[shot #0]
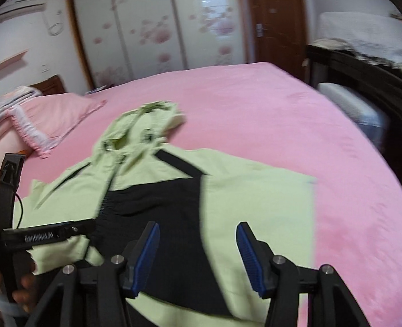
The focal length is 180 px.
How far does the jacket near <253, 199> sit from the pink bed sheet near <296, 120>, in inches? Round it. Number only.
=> 12
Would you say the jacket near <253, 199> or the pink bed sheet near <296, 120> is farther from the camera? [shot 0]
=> pink bed sheet
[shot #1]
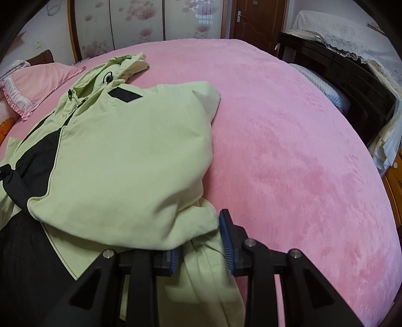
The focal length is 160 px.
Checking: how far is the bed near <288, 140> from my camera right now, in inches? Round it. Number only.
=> 7
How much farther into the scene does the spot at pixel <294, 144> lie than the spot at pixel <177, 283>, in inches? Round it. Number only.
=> 3
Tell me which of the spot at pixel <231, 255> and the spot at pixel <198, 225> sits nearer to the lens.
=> spot at pixel <231, 255>
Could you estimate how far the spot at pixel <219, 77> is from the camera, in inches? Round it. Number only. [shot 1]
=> 11
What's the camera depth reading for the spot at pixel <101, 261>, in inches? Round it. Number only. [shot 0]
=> 8
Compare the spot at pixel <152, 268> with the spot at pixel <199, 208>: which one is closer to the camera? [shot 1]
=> spot at pixel <152, 268>
